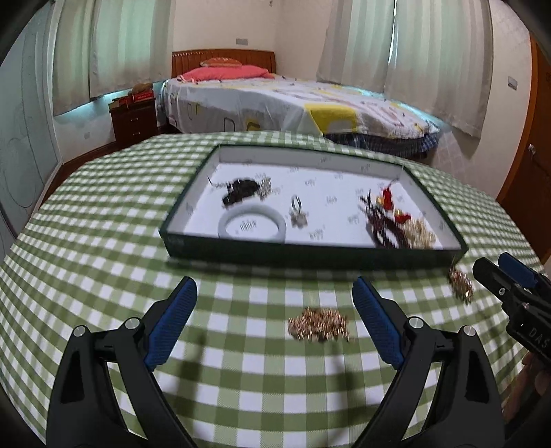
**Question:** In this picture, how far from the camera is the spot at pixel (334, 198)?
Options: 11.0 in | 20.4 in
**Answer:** 11.0 in

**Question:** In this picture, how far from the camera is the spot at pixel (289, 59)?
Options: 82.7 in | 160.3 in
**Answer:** 82.7 in

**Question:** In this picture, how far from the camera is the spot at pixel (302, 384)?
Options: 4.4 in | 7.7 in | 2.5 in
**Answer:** 4.4 in

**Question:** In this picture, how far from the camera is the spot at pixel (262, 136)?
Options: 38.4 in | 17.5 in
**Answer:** 17.5 in

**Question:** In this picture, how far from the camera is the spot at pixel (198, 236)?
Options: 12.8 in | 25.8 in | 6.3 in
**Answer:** 6.3 in

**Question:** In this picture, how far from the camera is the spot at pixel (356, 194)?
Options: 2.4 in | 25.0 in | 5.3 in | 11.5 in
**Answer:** 11.5 in

